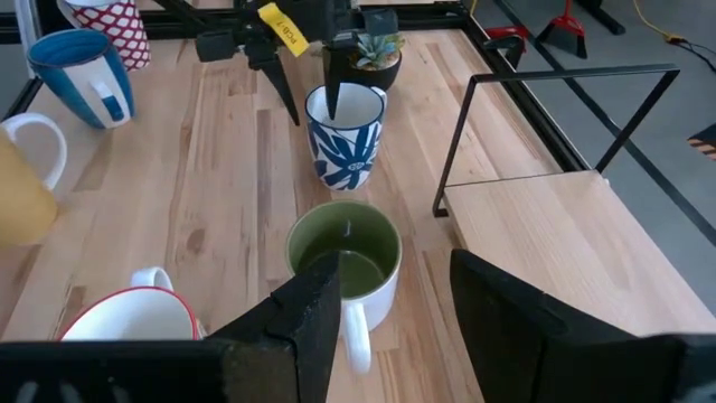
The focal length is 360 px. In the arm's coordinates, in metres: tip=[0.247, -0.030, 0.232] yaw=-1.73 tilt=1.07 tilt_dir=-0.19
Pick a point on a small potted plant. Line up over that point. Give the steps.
Small potted plant: at (369, 56)
Going straight down, the gripper lands: below the image
Error right in the image ≈ 0.006 m
Error up in the image ≈ 0.419 m
Image right, in the arm's axes = (cos(yaw), sin(yaw)) = (cos(-1.73), sin(-1.73)) = (-0.159, -0.987)
Image up, in the arm's axes = (-sin(yaw), cos(yaw)) = (0.987, -0.159)
Move = error right × image right + error up × image up = 0.006 × (-0.159, -0.987) + 0.419 × (0.987, -0.159) = (0.413, -0.073) m
Goal = tip + move = (0.247, -0.030) + (0.413, -0.073) = (0.660, -0.103) m
Distance to move = √(0.413² + (-0.073)²) = 0.419 m
Lined up to begin with (within 0.02 m)? 0.419 ≥ 0.02, so no
